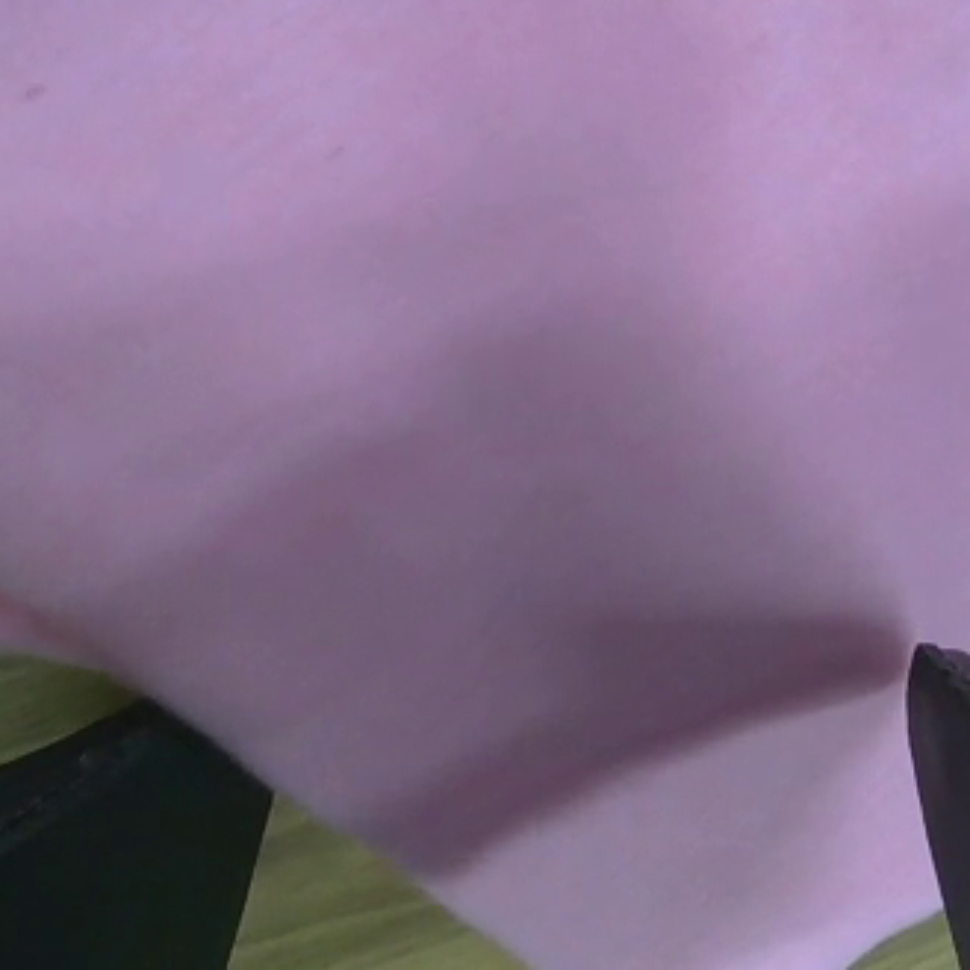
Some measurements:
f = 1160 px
Measure the gap from the fingertips to the pink cloth located at x=470, y=305.
Answer: Estimated at 0.051 meters.
